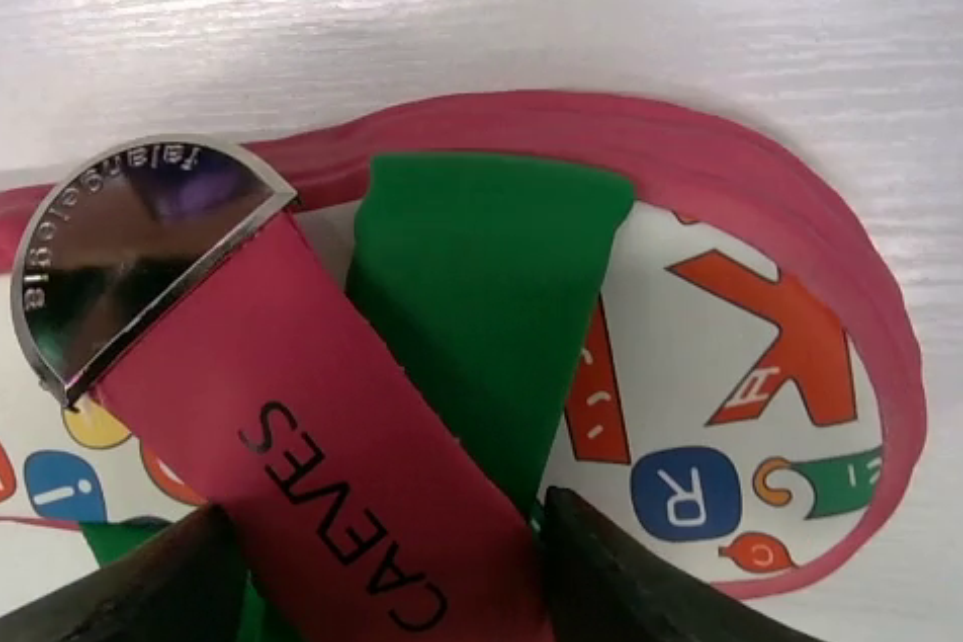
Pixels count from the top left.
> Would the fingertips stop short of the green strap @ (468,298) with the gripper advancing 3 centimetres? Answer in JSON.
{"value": false}
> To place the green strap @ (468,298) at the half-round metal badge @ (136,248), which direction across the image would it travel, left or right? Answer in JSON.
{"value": "left"}
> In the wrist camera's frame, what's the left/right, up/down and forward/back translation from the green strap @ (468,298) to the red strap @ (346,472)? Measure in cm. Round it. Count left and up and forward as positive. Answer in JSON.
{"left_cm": 2, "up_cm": -3, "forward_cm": 0}
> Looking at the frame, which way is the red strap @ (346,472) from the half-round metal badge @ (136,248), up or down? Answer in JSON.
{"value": "down"}
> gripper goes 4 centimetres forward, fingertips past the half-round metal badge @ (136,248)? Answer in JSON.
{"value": true}
